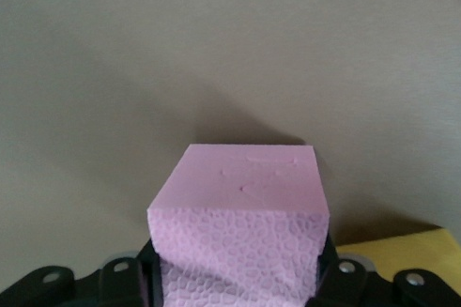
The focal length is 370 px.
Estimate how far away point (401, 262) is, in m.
0.170
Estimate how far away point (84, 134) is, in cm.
18.4
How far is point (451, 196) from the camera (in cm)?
18.6
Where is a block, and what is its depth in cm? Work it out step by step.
Position in the image: (238, 218)
Endpoints: (151, 237), (325, 237)
Span in the image = 325 - 151 = 174 px
Actual span ≈ 5.9 cm
Depth = focal length · actual span / span in the image = 370 · 5.9 / 174 = 12.5 cm
